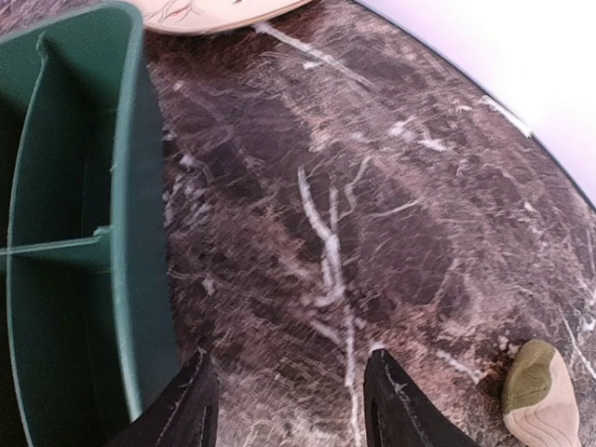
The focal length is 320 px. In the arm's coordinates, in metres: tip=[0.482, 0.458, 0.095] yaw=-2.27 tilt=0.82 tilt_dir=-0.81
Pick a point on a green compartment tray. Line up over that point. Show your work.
Green compartment tray: pixel (88, 345)
Spot straight below the gripper: (275, 366)
Error right in the picture ≈ -0.109 m
Error up in the picture ≈ 0.004 m
Picture right, in the arm's axes = (cos(yaw), sin(yaw)) = (cos(-2.27), sin(-2.27)) = (-0.644, -0.765)
Picture up, in the arm's axes = (-sin(yaw), cos(yaw)) = (0.765, -0.644)
Move = error right * picture right + error up * picture up = -0.109 * (-0.644, -0.765) + 0.004 * (0.765, -0.644) = (0.073, 0.081) m
New position = tip + move = (0.482, 0.458) + (0.073, 0.081) = (0.555, 0.539) m
Length of the move = sqrt(0.073^2 + 0.081^2) = 0.109 m
Already lined up (within 0.02 m)? 0.109 >= 0.02, so no
